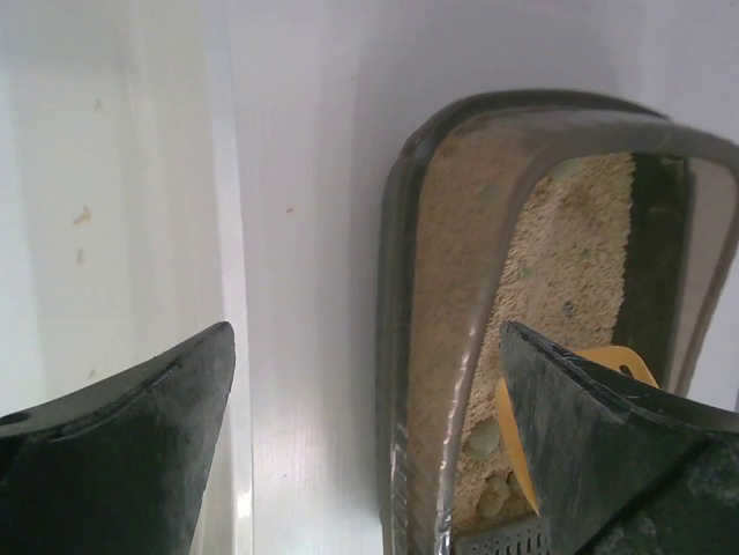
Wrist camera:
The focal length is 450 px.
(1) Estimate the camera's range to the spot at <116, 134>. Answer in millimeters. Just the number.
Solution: 220
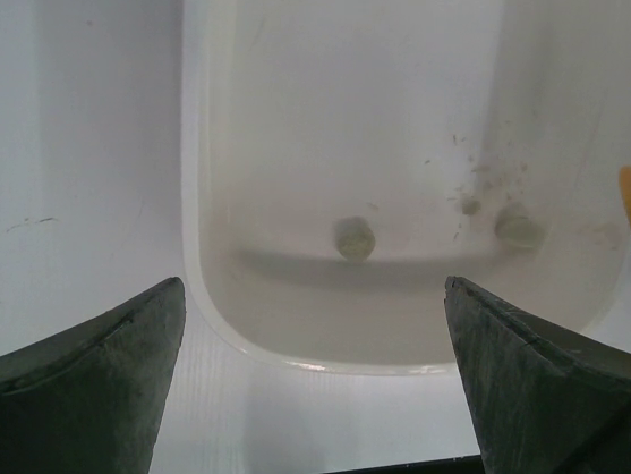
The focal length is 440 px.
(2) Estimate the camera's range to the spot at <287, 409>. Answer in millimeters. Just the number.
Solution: 377
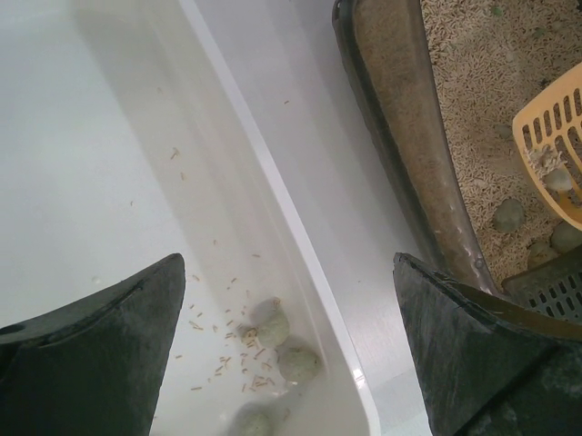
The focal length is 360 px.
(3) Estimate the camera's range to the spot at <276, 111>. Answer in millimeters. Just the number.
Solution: 311
